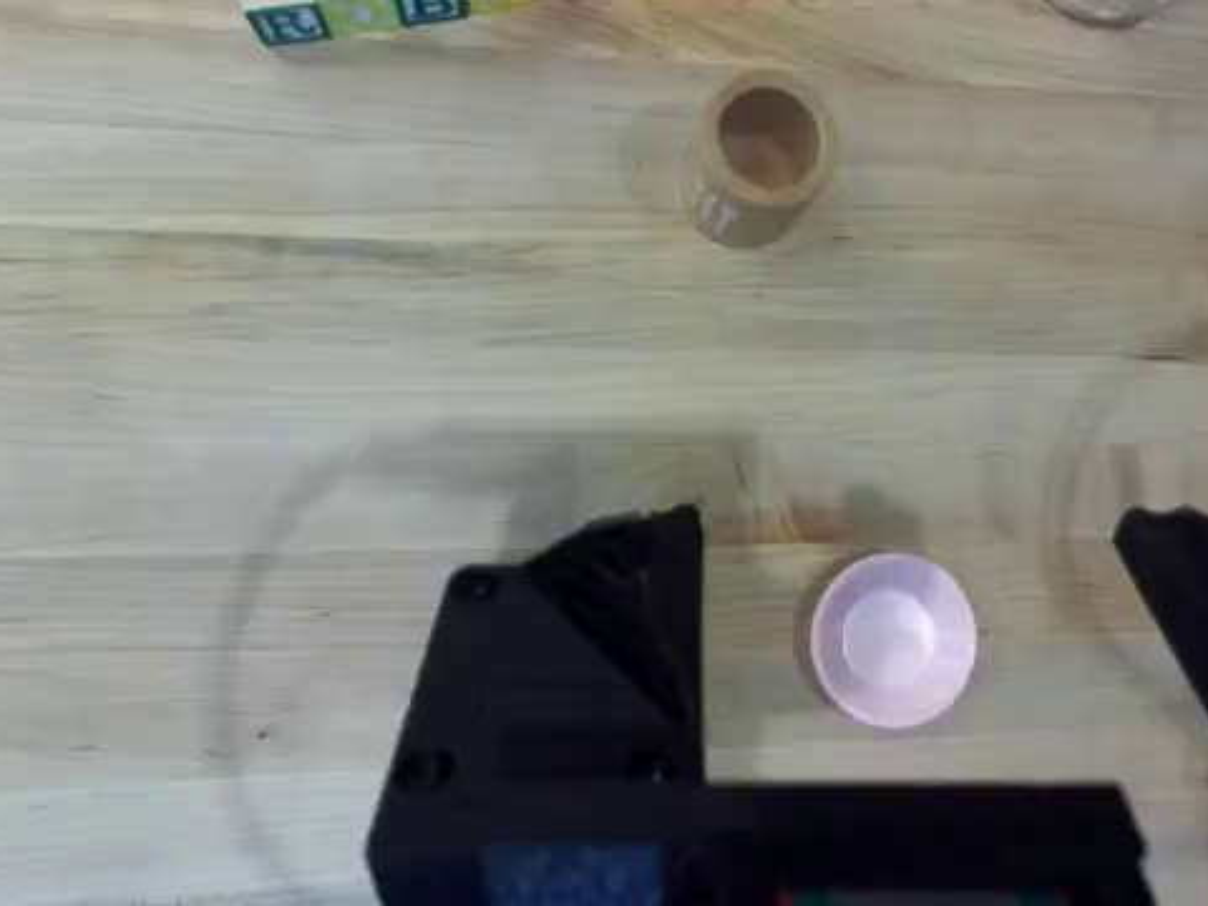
**Question:** the brown container near 771,104, width
Report lengths in mm. Leave out the unit.
**Answer:** 57

**Question:** Would the pink plate make it through a 30 millimetres-wide passage?
**Answer:** No.

**Question:** i need the depth for the pink plate
Report lengths in mm. Leave out the unit.
**Answer:** 428

**Question:** The brown container near 771,104 — depth (mm)? Leave out the unit.
**Answer:** 391

